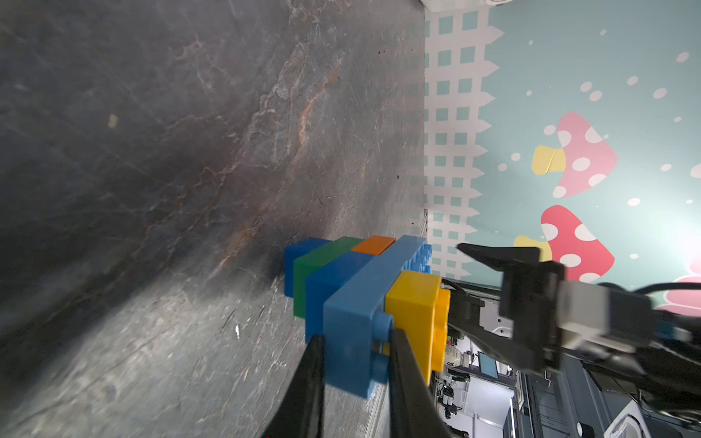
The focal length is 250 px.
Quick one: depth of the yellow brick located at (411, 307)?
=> That's 9.4 cm.
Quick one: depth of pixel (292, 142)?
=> That's 15.6 cm.
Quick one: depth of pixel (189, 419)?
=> That's 10.8 cm.
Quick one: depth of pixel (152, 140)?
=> That's 8.6 cm.
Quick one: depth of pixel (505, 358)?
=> That's 23.8 cm.
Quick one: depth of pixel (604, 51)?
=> That's 46.7 cm.
